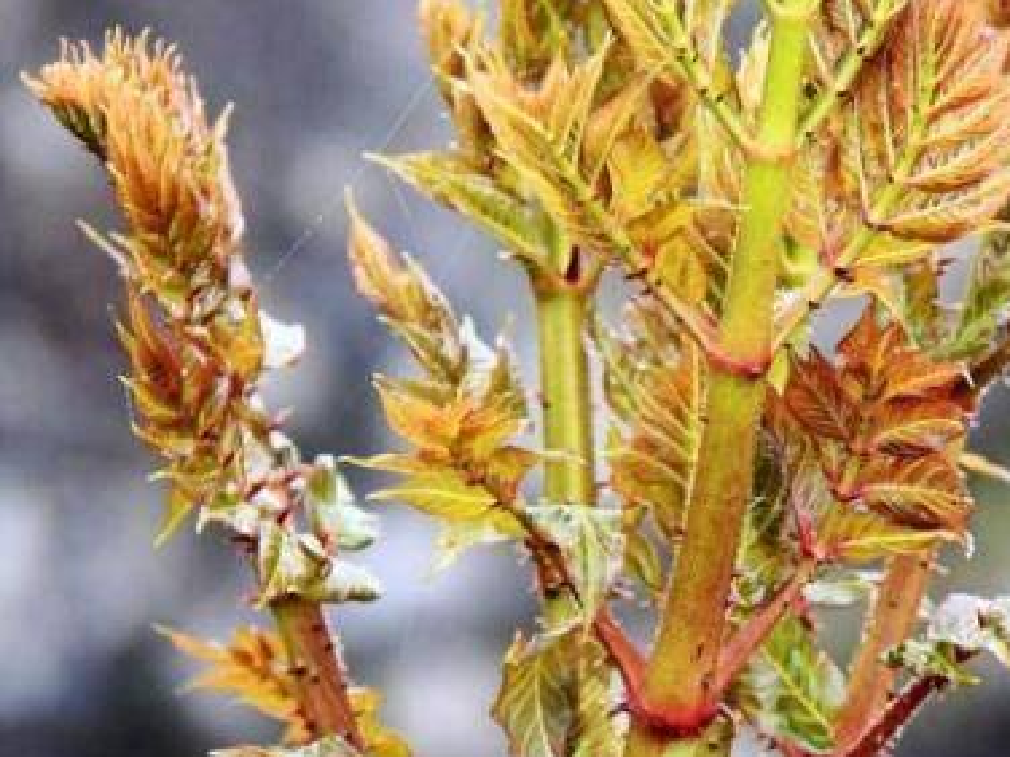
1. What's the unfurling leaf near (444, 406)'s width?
I'd estimate 1.8 centimeters.
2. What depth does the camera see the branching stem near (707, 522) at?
Its depth is about 30.6 centimeters.
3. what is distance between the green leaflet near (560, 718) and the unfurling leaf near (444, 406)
My estimate is 3.6 centimeters.
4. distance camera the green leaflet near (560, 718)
32.3 centimeters.
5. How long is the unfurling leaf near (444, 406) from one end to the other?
3.6 centimeters or so.
